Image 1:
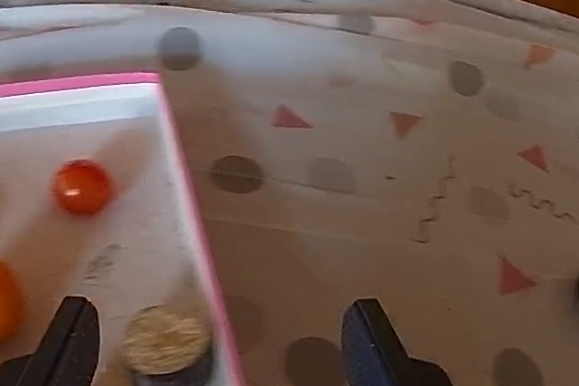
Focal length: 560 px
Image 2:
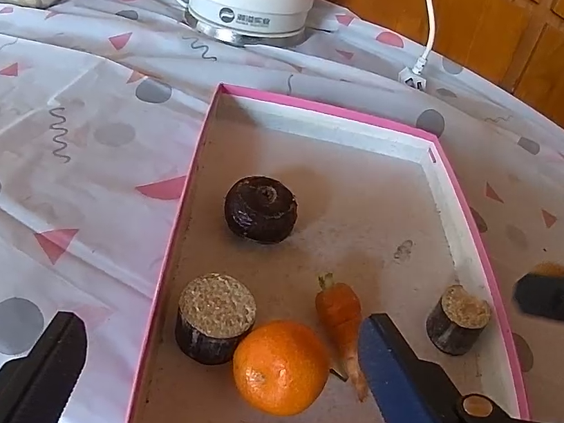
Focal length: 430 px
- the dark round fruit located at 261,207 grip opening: 4.2cm
